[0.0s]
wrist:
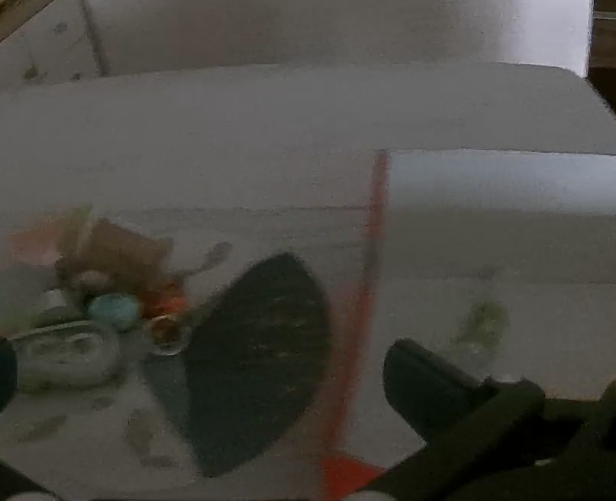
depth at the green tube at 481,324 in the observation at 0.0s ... 0.35m.
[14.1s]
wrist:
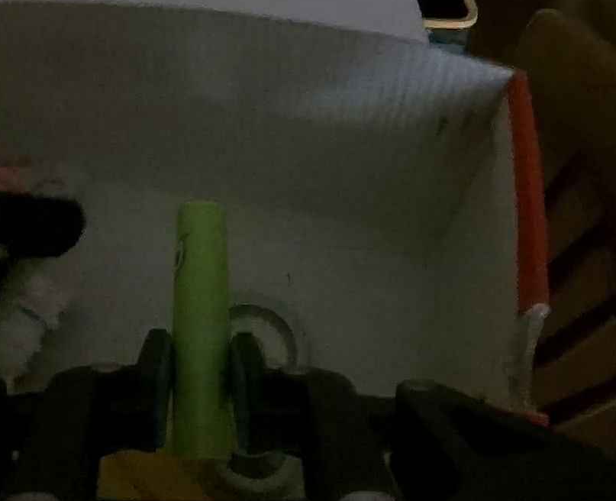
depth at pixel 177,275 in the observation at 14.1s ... 0.15m.
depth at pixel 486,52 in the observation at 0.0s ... 1.31m.
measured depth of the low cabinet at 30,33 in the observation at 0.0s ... 1.05m.
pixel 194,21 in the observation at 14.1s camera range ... 0.18m.
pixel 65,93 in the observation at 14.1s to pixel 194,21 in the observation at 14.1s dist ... 0.07m.
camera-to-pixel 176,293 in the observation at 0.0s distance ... 0.41m.
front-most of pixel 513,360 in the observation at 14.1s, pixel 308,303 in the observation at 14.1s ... Pixel 513,360 in the observation at 14.1s.
